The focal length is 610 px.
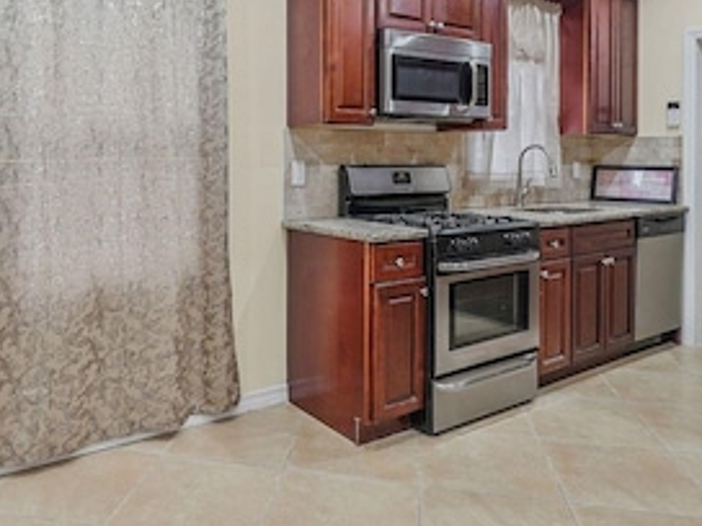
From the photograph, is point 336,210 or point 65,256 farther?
point 336,210

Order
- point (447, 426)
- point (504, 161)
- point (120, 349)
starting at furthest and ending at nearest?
point (504, 161) > point (447, 426) > point (120, 349)

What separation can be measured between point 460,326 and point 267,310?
94 cm

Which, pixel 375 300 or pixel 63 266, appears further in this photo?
pixel 375 300

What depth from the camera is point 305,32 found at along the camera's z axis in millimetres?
2859

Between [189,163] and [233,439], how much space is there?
1.26 meters

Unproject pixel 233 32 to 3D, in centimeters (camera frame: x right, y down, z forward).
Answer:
(-59, -114, 276)

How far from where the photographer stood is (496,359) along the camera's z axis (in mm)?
3283

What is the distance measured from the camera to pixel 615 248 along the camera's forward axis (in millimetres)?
3997

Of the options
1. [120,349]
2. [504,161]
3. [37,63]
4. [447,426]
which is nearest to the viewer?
[37,63]

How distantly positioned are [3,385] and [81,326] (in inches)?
13.7

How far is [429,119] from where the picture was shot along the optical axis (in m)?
3.21

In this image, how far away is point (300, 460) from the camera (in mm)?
2710

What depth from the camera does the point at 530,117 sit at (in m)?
4.26

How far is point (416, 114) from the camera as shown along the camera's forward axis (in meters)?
3.08

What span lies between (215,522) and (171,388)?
27.2 inches

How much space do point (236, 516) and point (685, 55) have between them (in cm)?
405

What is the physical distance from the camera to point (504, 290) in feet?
10.8

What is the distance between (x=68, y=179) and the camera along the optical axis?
228 centimetres

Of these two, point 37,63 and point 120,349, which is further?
point 120,349

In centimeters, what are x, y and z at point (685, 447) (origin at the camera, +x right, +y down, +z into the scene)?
(139, 74, 305)

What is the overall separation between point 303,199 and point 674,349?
2884 mm

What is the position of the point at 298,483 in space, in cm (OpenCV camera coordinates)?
(-24, 82, 253)
